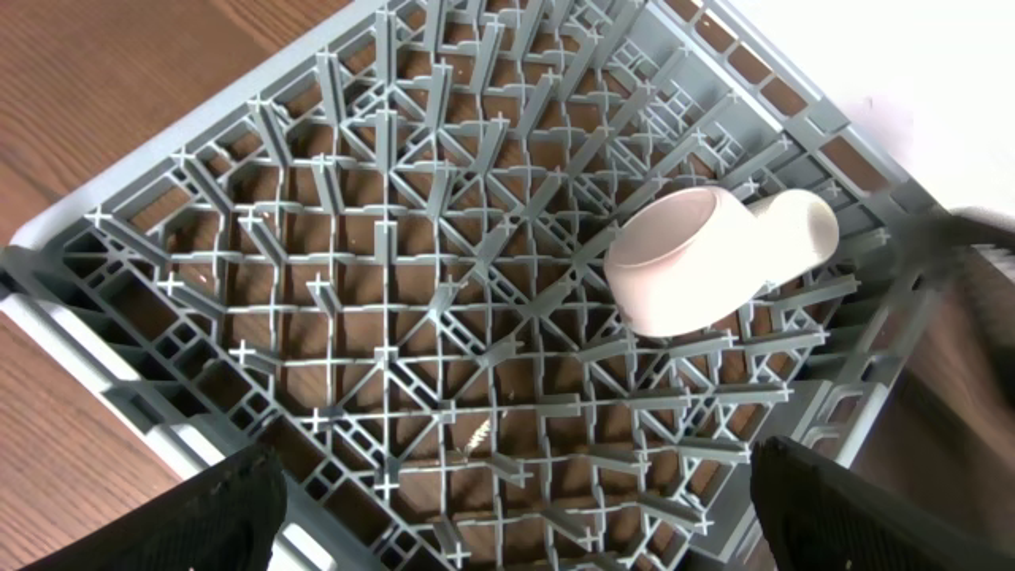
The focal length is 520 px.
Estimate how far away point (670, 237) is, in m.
0.341
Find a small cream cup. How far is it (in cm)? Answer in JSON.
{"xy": [801, 232], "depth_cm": 36.5}
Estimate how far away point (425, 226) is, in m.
0.407
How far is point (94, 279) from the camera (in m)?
0.343
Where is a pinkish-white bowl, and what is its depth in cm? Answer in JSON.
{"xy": [682, 270], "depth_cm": 33.3}
